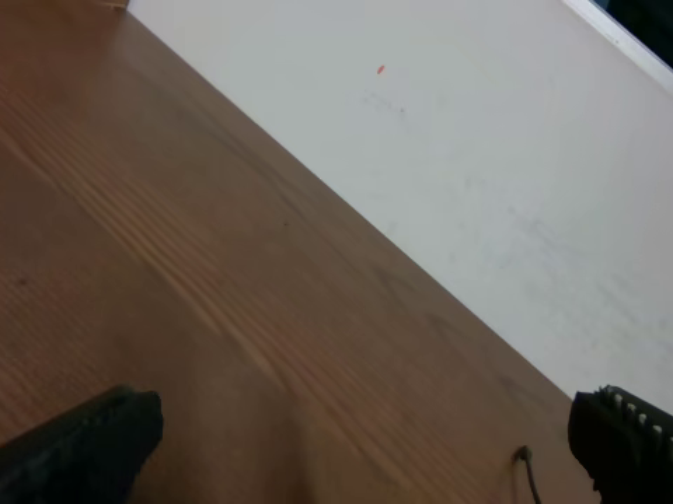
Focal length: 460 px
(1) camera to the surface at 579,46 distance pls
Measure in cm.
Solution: Approx. 48.6 centimetres.
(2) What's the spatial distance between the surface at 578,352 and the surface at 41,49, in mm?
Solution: Approx. 705 millimetres.
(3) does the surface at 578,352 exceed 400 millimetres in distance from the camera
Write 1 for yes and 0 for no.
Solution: 1
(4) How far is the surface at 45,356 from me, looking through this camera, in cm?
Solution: Approx. 24.9 centimetres.
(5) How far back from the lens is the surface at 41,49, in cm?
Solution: Approx. 46.0 centimetres.
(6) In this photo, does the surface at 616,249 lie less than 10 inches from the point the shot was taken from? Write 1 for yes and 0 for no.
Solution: 0
